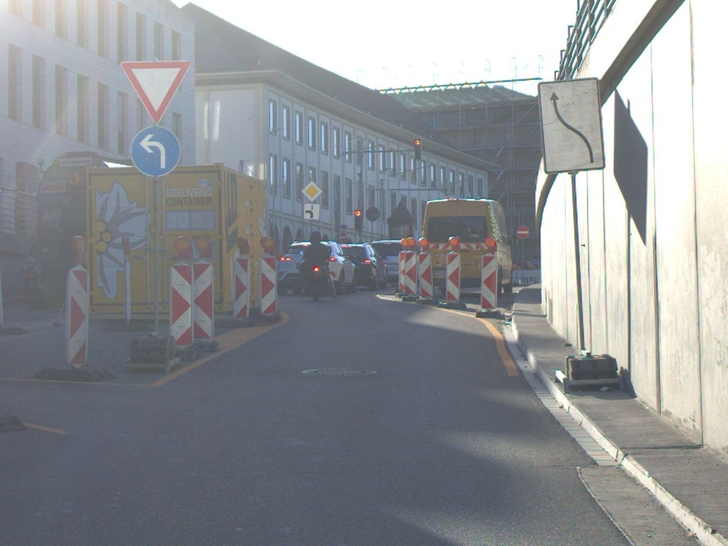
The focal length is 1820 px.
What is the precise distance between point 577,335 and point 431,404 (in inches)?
362

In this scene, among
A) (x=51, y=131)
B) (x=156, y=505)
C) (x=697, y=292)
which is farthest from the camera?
(x=51, y=131)

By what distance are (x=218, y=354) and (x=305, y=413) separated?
853 centimetres

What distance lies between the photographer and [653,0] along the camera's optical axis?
1468 centimetres

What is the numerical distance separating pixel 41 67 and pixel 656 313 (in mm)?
51325

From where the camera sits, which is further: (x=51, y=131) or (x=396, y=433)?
(x=51, y=131)

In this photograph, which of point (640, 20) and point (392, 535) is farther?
point (640, 20)

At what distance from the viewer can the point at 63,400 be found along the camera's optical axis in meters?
17.1

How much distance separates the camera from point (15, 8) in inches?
2449

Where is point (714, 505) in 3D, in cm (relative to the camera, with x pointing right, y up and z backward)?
(191, -126, -1001)

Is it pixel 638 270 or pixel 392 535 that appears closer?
pixel 392 535

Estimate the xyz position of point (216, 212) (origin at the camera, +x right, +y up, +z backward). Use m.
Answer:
(-2.59, 1.05, -31.93)

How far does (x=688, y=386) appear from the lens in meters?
13.8

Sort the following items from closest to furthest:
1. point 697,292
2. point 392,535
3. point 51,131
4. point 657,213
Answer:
point 392,535
point 697,292
point 657,213
point 51,131

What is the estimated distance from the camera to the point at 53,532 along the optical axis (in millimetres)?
9357

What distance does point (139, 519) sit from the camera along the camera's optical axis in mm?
9799

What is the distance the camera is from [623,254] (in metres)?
18.3

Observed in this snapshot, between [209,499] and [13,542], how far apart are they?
1761mm

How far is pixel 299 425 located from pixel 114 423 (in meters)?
1.52

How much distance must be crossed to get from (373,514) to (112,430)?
4833mm

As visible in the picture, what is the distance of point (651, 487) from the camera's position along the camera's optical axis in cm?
1135

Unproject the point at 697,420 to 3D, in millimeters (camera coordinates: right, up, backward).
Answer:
(2429, -1063, -13337)

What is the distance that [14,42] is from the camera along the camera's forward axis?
204 feet
